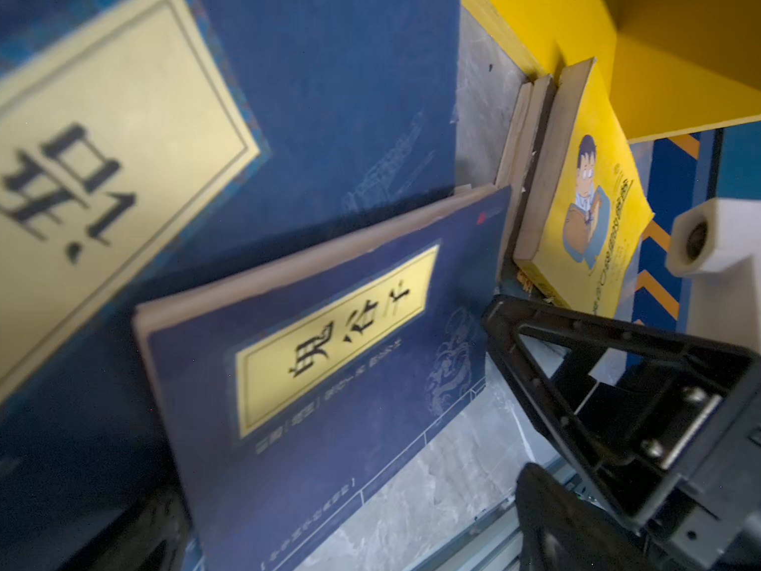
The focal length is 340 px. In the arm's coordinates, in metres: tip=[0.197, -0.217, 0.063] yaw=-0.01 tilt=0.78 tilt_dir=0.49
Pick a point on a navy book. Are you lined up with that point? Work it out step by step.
Navy book: at (317, 361)
Spot straight below the gripper: (303, 446)
Gap right in the image ≈ 0.001 m
Gap up in the image ≈ 0.029 m
Image right, in the arm's axes = (cos(yaw), sin(yaw)) = (cos(-0.01), sin(-0.01)) = (1.000, -0.010)
Image up, in the arm's axes = (-sin(yaw), cos(yaw)) = (0.010, 1.000)
Move = gap right · image right + gap up · image up = 0.001 · (1.000, -0.010) + 0.029 · (0.010, 1.000) = (0.001, 0.029) m
Goal = tip + move = (0.197, -0.217) + (0.001, 0.029) = (0.198, -0.188) m
Distance to move = √(0.001² + 0.029²) = 0.029 m
Lined up (within 0.02 m)? 0.029 ≥ 0.02, so no
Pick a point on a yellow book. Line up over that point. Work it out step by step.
Yellow book: at (589, 214)
Spot straight below the gripper: (303, 446)
Gap right in the image ≈ 0.270 m
Gap up in the image ≈ 0.088 m
Image right, in the arm's axes = (cos(yaw), sin(yaw)) = (cos(-0.01), sin(-0.01)) = (1.000, -0.010)
Image up, in the arm's axes = (-sin(yaw), cos(yaw)) = (0.010, 1.000)
Move = gap right · image right + gap up · image up = 0.270 · (1.000, -0.010) + 0.088 · (0.010, 1.000) = (0.271, 0.085) m
Goal = tip + move = (0.197, -0.217) + (0.271, 0.085) = (0.468, -0.132) m
Distance to move = √(0.271² + 0.085²) = 0.284 m
Lined up before moving (within 0.02 m)? 0.284 ≥ 0.02, so no
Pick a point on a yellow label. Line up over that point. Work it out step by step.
Yellow label: at (280, 367)
Spot straight below the gripper: (303, 446)
Gap right in the image ≈ -0.013 m
Gap up in the image ≈ 0.031 m
Image right, in the arm's axes = (cos(yaw), sin(yaw)) = (cos(-0.01), sin(-0.01)) = (1.000, -0.010)
Image up, in the arm's axes = (-sin(yaw), cos(yaw)) = (0.010, 1.000)
Move = gap right · image right + gap up · image up = -0.013 · (1.000, -0.010) + 0.031 · (0.010, 1.000) = (-0.013, 0.031) m
Goal = tip + move = (0.197, -0.217) + (-0.013, 0.031) = (0.184, -0.186) m
Distance to move = √((-0.013)² + 0.031²) = 0.034 m
Lined up before moving (within 0.02 m)? 0.034 ≥ 0.02, so no
